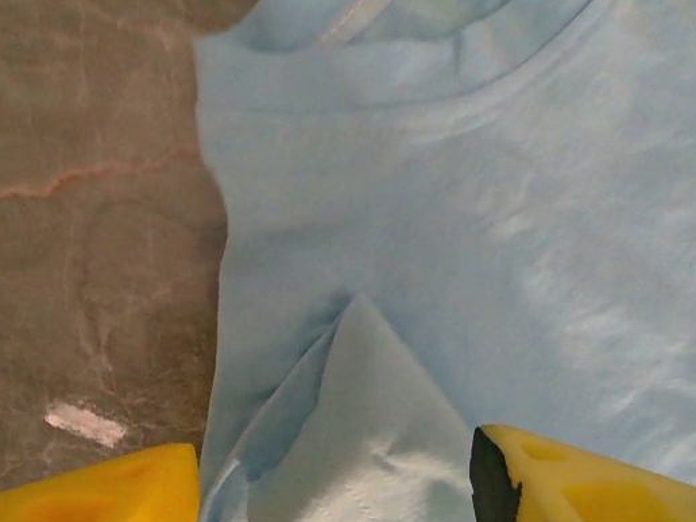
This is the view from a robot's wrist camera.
Can you tell me which is farther away, pixel (564, 352) or pixel (452, 449)? Tell me briefly.
Answer:
Probably pixel (564, 352).
What is the distance between pixel (524, 324) and pixel (615, 287), measured point to point? Tell me briefly.
Answer:
approx 3.0 cm
what depth is pixel (177, 420) at
Tell me briefly.
Answer:
About 13.7 cm.
Depth to pixel (615, 287), please. Tell me briefly.
Answer:
Maybe 15.8 cm.
If I drew a straight line from pixel (564, 352) to pixel (177, 420), how long would it be? Answer in a sentence.
Answer:
That's roughly 11.0 cm.
Need depth of pixel (238, 131) from the camera. Tell me briefly.
Answer:
Approximately 13.7 cm.
